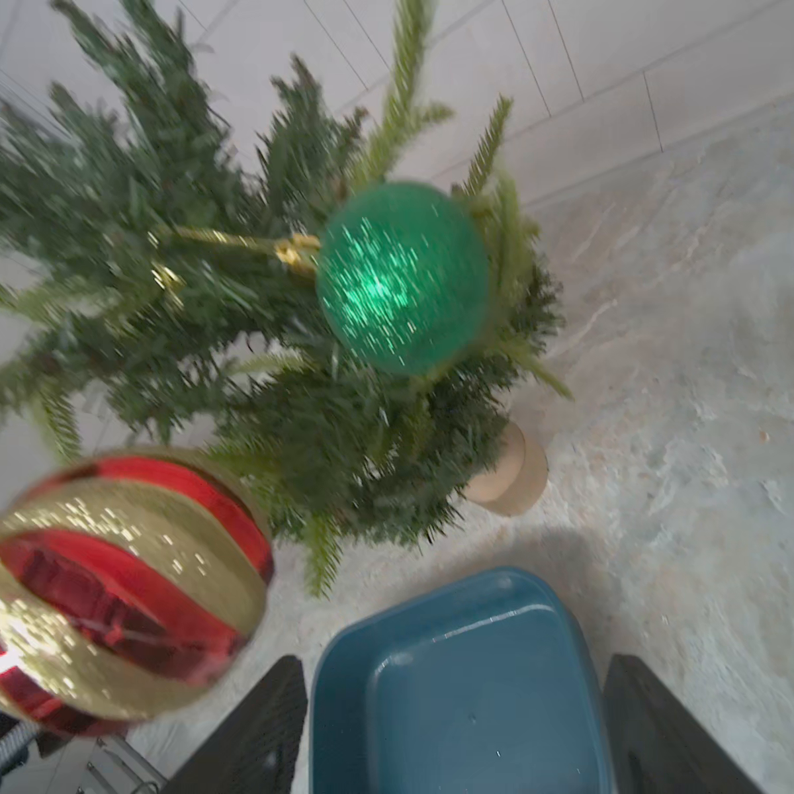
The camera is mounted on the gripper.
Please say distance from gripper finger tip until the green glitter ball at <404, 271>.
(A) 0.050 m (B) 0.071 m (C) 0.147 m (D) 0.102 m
D
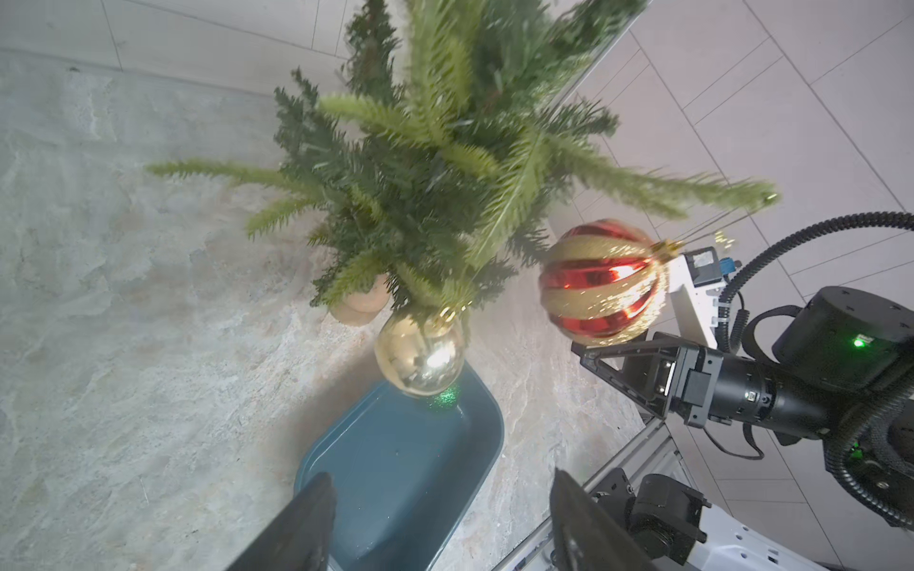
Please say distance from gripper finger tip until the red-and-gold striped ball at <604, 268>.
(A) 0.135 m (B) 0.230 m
A
